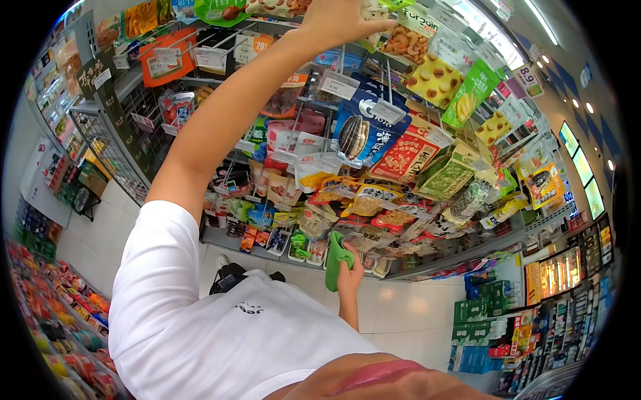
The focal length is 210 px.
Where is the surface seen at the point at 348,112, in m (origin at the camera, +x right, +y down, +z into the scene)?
(0.073, -0.199, 0.420)

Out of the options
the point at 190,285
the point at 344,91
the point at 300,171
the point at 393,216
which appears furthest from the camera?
the point at 393,216

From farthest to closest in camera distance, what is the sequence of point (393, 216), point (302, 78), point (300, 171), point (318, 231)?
point (318, 231) > point (393, 216) > point (300, 171) > point (302, 78)

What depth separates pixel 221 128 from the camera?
22.1cm

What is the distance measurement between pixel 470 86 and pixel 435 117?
13.5 cm

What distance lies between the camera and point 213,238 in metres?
1.354

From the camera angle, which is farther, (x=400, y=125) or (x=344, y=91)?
(x=400, y=125)

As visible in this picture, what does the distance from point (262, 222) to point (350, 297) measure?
2.610 ft

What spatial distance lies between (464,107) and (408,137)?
0.168 m

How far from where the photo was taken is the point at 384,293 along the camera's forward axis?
1.662 metres

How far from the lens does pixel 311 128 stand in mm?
623

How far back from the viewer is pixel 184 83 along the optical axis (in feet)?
1.707

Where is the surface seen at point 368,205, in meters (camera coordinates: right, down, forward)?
(0.206, 0.012, 0.781)

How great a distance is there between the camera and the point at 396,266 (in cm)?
157.1

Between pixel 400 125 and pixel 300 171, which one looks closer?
pixel 400 125

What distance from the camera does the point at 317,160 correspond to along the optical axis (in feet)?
1.626

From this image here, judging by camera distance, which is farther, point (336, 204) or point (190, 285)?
point (336, 204)

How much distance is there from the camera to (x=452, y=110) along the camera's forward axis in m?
0.352

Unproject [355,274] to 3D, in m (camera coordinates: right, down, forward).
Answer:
(0.100, 0.180, 0.481)

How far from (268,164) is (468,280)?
2.429m

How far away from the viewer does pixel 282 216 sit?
43.75 inches

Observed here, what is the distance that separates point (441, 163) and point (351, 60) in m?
0.359

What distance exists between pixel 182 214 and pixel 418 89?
482 millimetres
